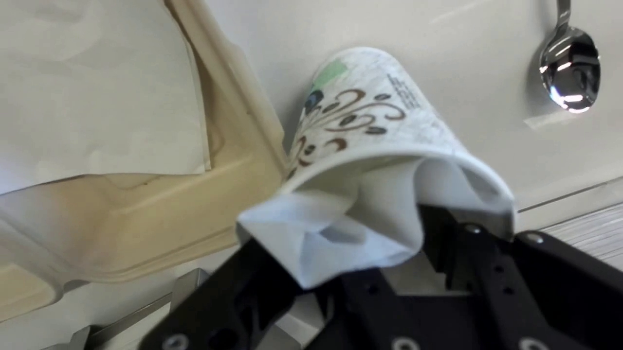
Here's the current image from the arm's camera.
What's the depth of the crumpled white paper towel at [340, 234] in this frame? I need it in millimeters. Around 105 millimeters.
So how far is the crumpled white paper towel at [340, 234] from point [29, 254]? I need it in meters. Around 0.194 meters.
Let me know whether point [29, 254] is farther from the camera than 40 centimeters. No.
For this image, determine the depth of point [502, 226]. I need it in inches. Around 5.1 inches.
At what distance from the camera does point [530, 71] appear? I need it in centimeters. Around 22.8 centimeters.
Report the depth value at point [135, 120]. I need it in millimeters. Around 203 millimeters.
